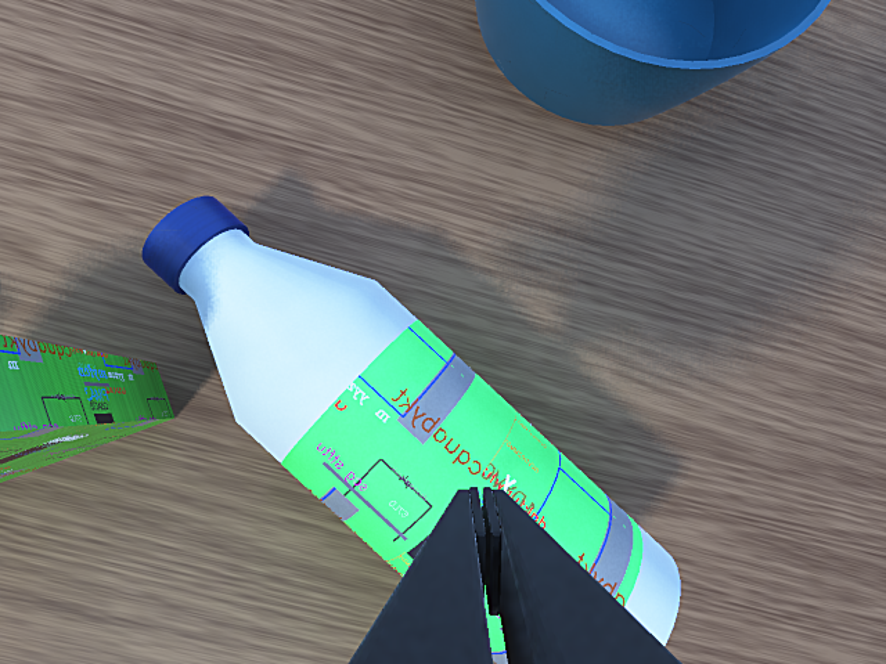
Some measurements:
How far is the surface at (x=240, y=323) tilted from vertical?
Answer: About 58 degrees.
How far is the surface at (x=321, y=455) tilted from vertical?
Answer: About 54 degrees.
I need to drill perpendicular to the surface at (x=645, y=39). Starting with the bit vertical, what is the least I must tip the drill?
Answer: About 0 degrees.
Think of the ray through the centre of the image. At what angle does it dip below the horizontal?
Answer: About 80 degrees.
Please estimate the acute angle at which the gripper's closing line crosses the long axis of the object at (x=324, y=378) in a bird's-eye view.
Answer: About 42 degrees.
